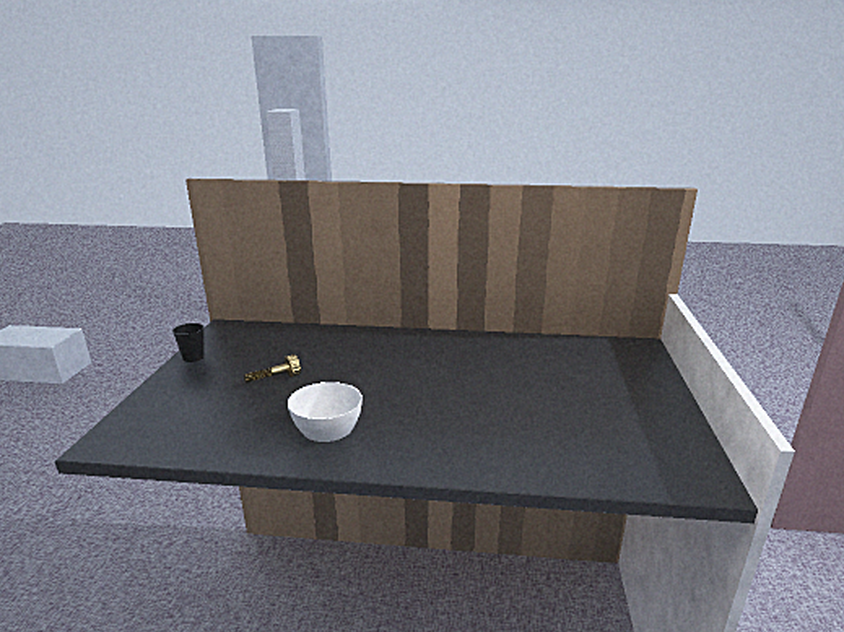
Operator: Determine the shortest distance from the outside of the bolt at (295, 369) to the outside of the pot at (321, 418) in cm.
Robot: 15.6
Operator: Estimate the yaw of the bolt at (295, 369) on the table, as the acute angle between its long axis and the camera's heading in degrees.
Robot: 56
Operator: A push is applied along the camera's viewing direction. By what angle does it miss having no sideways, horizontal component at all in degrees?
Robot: 68
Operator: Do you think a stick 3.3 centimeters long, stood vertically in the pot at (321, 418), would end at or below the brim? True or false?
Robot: True.
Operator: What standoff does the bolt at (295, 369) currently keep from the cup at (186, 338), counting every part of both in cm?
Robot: 19.1
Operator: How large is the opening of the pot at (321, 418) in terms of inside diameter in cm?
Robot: 13.7
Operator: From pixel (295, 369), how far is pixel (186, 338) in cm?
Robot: 28.0
